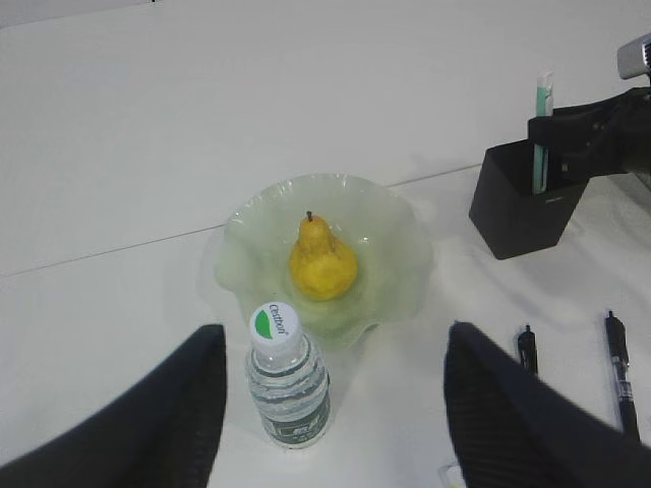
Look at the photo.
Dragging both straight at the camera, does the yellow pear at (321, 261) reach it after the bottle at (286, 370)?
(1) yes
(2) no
(1)
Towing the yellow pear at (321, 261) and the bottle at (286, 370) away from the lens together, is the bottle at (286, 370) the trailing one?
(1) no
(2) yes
(2)
